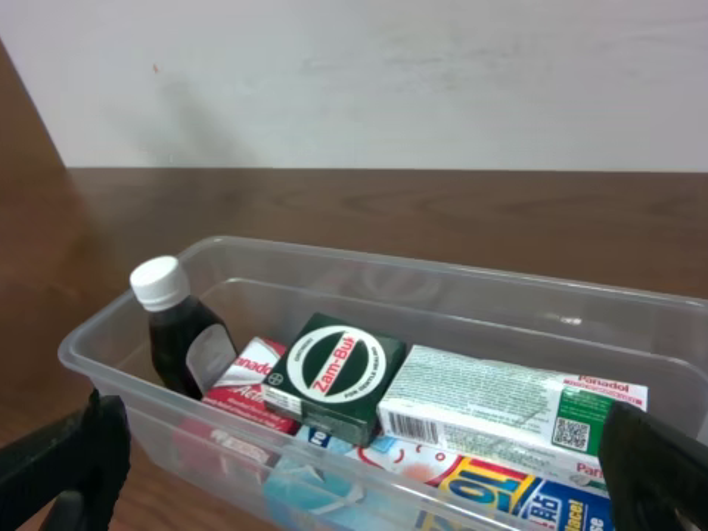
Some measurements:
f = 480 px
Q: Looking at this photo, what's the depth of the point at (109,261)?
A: 570 millimeters.
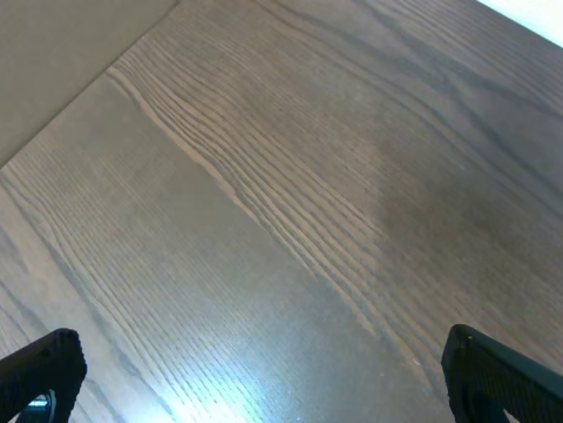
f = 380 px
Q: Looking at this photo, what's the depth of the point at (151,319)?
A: 386 millimeters.
